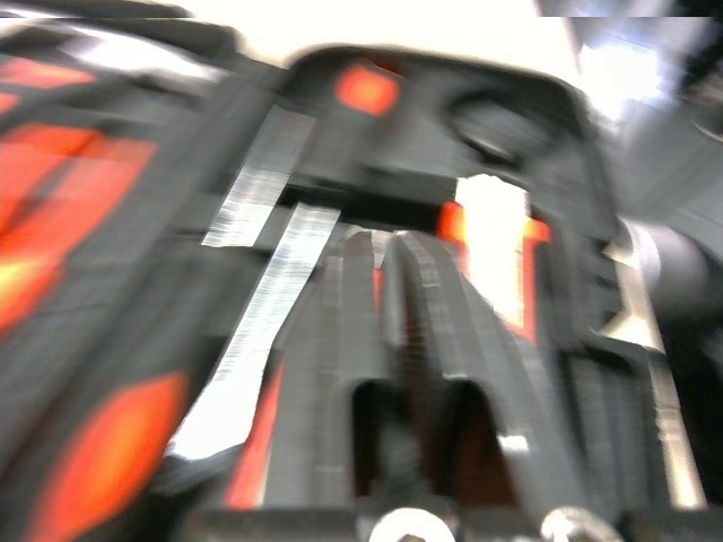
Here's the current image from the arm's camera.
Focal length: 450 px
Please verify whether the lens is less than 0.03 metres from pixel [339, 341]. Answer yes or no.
no
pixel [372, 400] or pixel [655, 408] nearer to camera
pixel [372, 400]
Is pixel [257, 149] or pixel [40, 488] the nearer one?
pixel [40, 488]
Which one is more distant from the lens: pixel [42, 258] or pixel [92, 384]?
pixel [42, 258]
